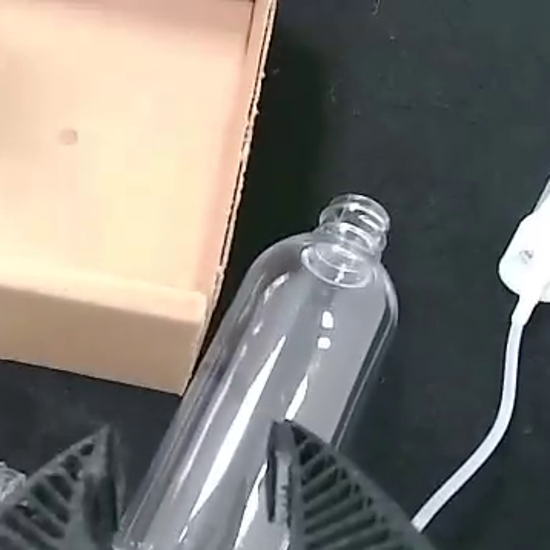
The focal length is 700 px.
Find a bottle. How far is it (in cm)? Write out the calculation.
Pixel: (300, 341)
Edges: (199, 367), (347, 424)
Apparent size = √((347 - 199)² + (424 - 367)²) = 159 px
Actual size ≈ 3.7 cm
Distance = focal length · actual size / apparent size = 700 · 3.7 / 159 = 16.3 cm
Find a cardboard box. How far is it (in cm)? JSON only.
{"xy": [34, 203], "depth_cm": 21.0}
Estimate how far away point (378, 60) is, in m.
0.239
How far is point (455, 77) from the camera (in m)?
0.238
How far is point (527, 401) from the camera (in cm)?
19.9
